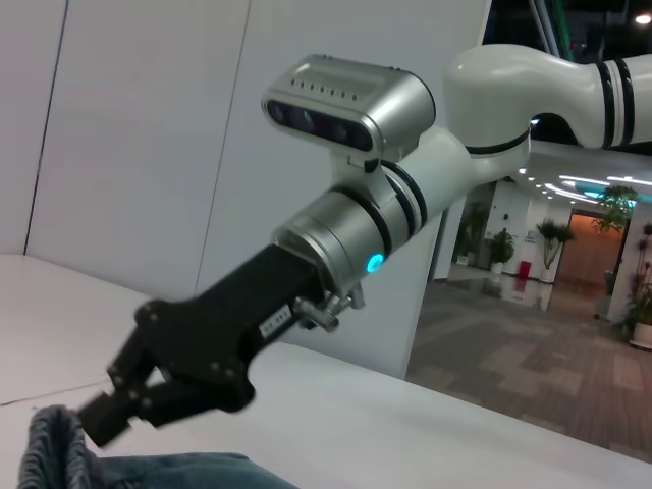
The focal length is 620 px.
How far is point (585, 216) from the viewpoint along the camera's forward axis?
646.0 centimetres

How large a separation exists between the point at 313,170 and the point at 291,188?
4.7 cm

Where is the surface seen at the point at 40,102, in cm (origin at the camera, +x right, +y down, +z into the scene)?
(-52.9, -27.7, 118.7)

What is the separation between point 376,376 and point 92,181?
663 millimetres

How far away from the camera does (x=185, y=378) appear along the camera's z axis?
336 mm

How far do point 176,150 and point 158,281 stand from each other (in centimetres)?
23.6

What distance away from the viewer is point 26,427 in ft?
1.67

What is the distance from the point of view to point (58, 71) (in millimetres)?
1199

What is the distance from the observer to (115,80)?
1148 mm

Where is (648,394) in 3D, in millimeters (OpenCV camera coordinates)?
(2141, 956, 4084)

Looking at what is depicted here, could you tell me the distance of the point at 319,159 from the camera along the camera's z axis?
981mm

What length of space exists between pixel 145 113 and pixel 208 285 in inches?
13.16

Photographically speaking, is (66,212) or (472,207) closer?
(66,212)

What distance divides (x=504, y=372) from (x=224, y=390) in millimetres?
3843

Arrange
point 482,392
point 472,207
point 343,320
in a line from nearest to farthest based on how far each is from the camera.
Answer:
1. point 343,320
2. point 482,392
3. point 472,207

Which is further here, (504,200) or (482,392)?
(504,200)

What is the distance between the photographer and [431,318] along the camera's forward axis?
5237 millimetres

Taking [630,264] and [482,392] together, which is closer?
[482,392]

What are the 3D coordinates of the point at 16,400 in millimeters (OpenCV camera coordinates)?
(-268, 135, 555)

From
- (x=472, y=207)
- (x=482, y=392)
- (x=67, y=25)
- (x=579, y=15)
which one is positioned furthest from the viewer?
(x=472, y=207)

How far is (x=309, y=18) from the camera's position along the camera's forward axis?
98.8cm

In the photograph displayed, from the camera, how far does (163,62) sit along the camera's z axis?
1.10m

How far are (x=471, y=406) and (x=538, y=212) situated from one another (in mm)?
6158
